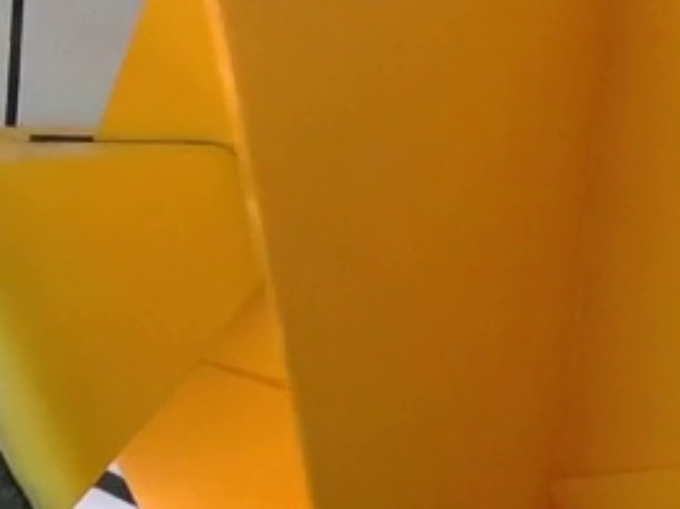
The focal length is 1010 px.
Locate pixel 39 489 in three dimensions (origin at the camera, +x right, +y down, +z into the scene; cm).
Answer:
(-2.7, 2.2, 9.3)

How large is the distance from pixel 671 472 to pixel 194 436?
2.83 inches

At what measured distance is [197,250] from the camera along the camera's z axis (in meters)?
0.106

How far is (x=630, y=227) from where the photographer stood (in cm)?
10.7

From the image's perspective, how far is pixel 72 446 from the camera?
94 millimetres

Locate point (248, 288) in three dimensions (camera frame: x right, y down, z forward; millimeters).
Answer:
(-10, 4, 112)

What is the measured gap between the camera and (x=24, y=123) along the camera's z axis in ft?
0.628

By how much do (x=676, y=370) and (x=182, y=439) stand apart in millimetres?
77

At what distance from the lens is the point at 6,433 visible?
3.60 inches

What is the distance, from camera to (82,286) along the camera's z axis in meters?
0.096

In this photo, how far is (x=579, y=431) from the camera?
0.365 feet

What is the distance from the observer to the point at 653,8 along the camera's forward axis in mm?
103

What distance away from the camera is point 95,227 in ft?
0.319

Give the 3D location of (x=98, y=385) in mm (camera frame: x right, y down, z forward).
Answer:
(-23, 12, 96)
